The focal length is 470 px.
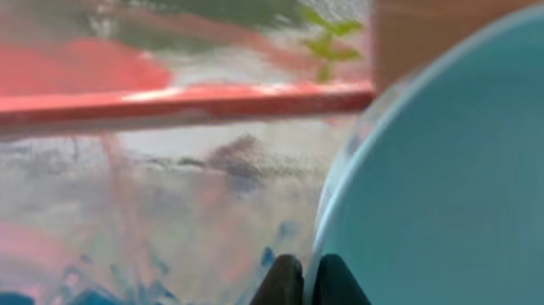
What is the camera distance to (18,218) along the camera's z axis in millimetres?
462

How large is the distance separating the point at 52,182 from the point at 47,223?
0.131 feet

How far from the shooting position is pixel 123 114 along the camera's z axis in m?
0.46

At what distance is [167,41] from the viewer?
0.45 m

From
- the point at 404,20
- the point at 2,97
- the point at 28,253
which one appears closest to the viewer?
the point at 404,20

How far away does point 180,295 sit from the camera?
0.51 m

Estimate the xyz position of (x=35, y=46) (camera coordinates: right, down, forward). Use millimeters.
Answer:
(-210, -95, 428)

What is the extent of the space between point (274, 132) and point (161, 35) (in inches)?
5.78

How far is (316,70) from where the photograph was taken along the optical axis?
484 mm

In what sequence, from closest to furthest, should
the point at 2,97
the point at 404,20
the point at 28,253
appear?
1. the point at 404,20
2. the point at 2,97
3. the point at 28,253

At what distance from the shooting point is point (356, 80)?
19.48 inches

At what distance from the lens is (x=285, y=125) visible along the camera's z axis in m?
0.49

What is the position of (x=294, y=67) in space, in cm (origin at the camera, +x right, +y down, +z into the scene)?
(2.4, -8.8, 47.9)

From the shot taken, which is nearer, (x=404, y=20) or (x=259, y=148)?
(x=404, y=20)

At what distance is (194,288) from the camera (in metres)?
0.51

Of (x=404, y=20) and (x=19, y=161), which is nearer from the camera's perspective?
(x=404, y=20)

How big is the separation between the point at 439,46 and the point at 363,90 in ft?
0.50

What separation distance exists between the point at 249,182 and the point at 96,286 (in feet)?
0.59

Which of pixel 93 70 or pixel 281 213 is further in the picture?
pixel 281 213

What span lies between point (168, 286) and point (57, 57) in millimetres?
252

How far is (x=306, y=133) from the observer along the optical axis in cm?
49.9

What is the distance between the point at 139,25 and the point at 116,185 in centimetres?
15.6

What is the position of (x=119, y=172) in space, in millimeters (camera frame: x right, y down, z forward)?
(-146, 19, 471)
